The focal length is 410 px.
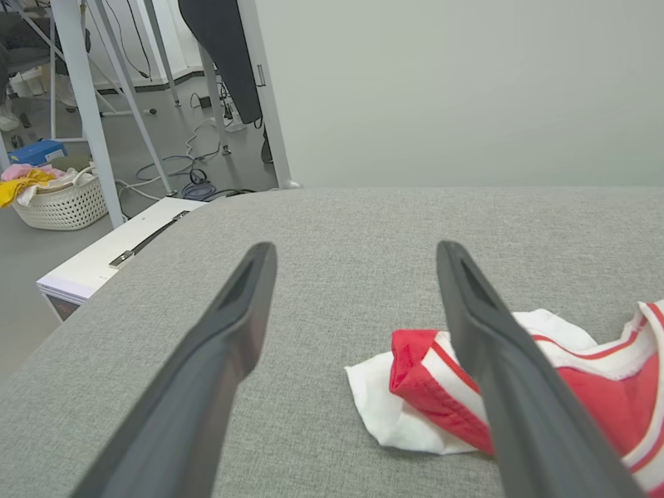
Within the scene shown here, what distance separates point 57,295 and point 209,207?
456 mm

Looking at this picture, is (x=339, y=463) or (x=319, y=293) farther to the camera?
(x=319, y=293)

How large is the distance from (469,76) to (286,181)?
37.4 centimetres

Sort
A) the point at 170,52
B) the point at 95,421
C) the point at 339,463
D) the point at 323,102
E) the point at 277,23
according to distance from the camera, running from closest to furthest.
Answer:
the point at 339,463 < the point at 95,421 < the point at 277,23 < the point at 323,102 < the point at 170,52

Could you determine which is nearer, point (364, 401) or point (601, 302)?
point (364, 401)

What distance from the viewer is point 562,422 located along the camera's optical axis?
0.060m

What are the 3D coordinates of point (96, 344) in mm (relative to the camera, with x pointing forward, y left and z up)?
(313, 181, -73)

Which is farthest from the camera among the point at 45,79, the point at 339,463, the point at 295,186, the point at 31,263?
the point at 45,79

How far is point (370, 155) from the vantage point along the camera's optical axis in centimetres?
69.5

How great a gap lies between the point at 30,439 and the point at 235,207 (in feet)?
0.949

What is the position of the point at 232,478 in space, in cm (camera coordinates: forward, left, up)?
(21.0, 5.1, -11.6)

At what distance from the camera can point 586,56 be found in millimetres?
518

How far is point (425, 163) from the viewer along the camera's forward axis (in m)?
0.675

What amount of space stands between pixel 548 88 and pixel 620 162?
16.3 cm

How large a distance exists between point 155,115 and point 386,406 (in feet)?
8.170

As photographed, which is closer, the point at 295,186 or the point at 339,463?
the point at 339,463

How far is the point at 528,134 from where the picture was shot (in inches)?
23.61

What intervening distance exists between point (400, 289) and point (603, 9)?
1.577ft

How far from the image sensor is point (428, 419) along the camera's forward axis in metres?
0.208

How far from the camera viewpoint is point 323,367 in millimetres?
252

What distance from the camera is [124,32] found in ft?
7.707

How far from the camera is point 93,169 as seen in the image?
4.455 feet

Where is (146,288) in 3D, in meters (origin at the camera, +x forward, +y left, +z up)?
(0.365, 0.166, -0.035)
